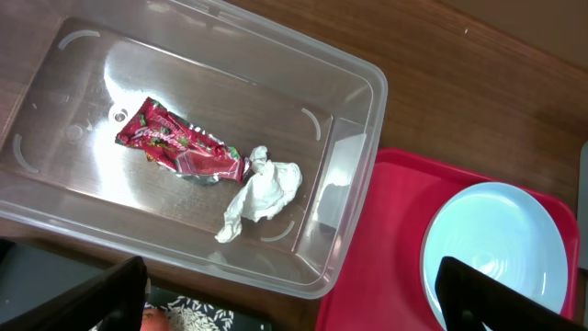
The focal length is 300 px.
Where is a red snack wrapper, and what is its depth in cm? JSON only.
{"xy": [179, 153], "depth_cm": 27.4}
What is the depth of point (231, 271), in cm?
20.5
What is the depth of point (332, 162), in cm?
29.3
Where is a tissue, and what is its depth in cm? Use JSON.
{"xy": [262, 188], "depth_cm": 27.2}
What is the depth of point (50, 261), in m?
0.262
